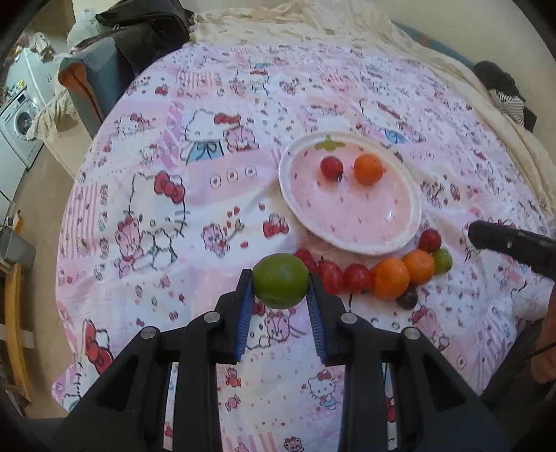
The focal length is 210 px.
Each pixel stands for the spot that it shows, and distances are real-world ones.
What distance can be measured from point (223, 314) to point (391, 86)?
0.627 metres

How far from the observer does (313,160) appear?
287mm

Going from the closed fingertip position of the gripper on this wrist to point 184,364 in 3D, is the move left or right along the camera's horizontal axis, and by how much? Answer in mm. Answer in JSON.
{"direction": "left", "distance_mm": 29}

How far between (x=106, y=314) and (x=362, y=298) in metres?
0.257

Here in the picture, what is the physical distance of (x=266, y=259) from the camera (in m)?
0.113

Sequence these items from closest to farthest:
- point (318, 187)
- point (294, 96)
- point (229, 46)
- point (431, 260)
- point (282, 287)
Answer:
1. point (282, 287)
2. point (431, 260)
3. point (318, 187)
4. point (294, 96)
5. point (229, 46)

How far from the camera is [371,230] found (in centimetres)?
24.6

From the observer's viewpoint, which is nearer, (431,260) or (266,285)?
(266,285)

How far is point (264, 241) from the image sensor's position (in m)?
0.216

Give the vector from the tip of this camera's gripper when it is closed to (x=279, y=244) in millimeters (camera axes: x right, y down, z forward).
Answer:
(0, -14, 81)

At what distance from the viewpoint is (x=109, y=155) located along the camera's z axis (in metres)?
0.222

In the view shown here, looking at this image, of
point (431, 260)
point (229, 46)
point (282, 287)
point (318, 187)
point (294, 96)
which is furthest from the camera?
point (229, 46)

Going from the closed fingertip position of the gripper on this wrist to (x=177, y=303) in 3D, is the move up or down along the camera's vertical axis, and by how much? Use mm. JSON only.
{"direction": "down", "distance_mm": 38}

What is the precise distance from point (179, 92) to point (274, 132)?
215 mm

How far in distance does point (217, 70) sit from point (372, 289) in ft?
1.757

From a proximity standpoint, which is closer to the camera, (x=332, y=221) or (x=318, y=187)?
(x=332, y=221)

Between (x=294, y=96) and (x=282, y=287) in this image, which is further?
(x=294, y=96)

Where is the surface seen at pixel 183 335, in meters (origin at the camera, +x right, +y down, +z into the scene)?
(-0.037, 0.044, 0.068)

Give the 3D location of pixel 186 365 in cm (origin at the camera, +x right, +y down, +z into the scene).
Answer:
(-2.9, 4.4, 5.1)

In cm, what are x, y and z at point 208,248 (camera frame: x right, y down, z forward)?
(-7.3, 2.6, 21.1)

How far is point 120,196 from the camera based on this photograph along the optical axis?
0.209 metres

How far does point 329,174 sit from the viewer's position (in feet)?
0.871

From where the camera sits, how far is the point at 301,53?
20.00 inches

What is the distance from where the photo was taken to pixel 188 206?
0.232m

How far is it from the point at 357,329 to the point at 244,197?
0.200 metres

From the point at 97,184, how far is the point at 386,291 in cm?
36.9

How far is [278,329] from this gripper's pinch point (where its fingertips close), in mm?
78
